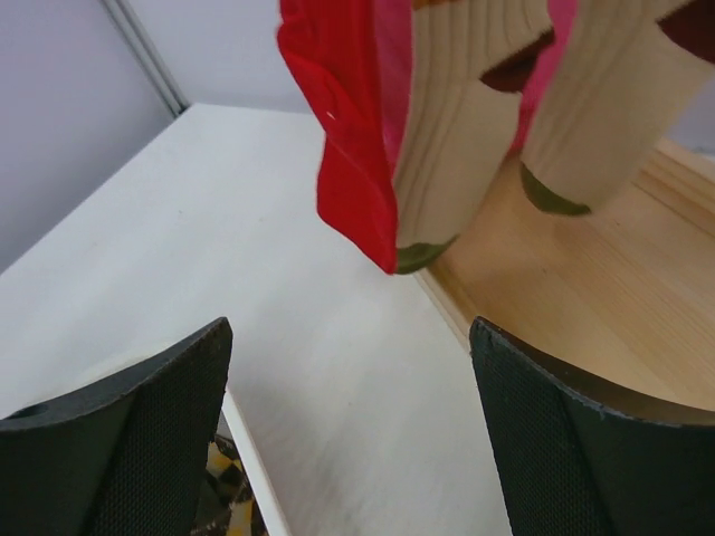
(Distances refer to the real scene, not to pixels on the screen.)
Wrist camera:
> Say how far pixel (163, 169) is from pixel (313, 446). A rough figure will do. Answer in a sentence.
Taking depth into account, pixel (163, 169) and pixel (313, 446) are 497 millimetres apart.
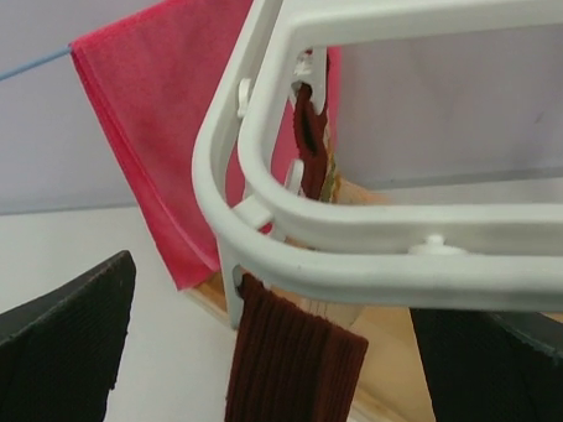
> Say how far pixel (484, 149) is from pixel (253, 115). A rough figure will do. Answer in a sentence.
Taking depth into account, pixel (484, 149) and pixel (253, 115) are 620 millimetres apart.
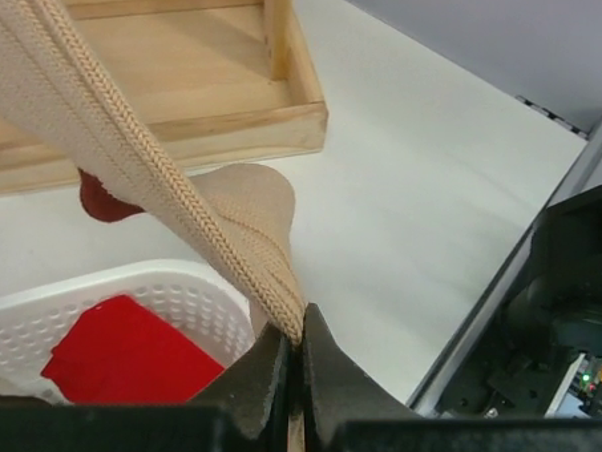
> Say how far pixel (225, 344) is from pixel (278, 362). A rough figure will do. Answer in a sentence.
Taking depth into account, pixel (225, 344) and pixel (278, 362) are 271 millimetres apart.
